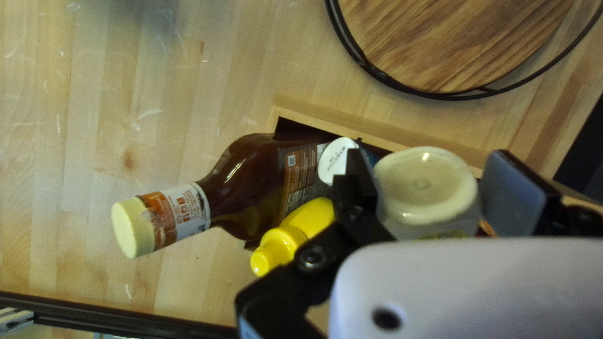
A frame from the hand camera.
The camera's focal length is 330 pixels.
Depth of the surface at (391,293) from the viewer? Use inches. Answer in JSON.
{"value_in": 3.0}
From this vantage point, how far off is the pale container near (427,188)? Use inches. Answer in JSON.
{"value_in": 6.2}
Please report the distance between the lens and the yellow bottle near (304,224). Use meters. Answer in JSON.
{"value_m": 0.261}
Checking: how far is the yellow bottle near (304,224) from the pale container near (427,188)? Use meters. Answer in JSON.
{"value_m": 0.123}
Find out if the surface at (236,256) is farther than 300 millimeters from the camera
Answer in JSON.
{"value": true}
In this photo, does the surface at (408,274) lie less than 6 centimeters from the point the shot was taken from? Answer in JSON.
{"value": false}
